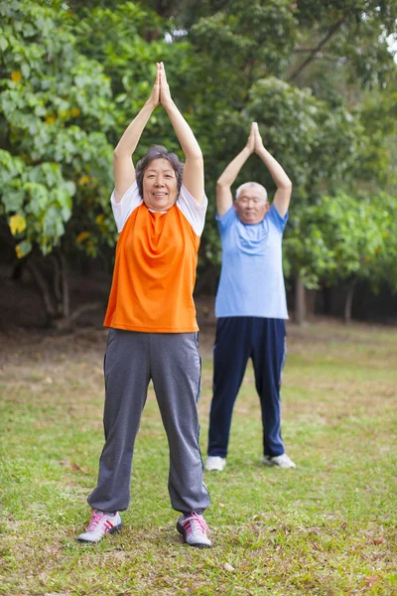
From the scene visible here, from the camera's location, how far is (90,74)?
24.7 ft

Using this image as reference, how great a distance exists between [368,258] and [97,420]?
9.74 metres

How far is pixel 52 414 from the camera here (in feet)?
21.8

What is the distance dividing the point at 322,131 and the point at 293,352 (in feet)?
15.2

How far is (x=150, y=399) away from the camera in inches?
303

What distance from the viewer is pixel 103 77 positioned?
7.65 meters

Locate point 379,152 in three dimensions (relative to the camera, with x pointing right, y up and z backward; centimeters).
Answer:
(296, 238, -1187)

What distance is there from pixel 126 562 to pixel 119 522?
0.39 m

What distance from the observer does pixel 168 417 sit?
332 cm

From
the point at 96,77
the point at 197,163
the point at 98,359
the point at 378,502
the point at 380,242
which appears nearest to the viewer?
the point at 197,163

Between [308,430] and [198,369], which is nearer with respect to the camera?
[198,369]

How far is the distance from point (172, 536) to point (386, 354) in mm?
10362

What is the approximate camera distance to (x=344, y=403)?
7734mm

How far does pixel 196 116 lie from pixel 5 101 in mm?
3731

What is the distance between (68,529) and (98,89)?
530 centimetres

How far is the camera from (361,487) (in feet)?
14.8

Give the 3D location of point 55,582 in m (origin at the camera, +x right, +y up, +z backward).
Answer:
(-0.57, -1.13, -2.89)

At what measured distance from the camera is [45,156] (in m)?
7.26

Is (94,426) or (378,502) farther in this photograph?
(94,426)

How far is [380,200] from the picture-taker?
14.8 m

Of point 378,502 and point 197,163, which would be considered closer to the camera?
point 197,163

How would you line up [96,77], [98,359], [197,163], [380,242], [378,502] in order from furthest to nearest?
[380,242]
[98,359]
[96,77]
[378,502]
[197,163]

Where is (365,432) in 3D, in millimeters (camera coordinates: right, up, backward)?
(1435, -1154, -6219)
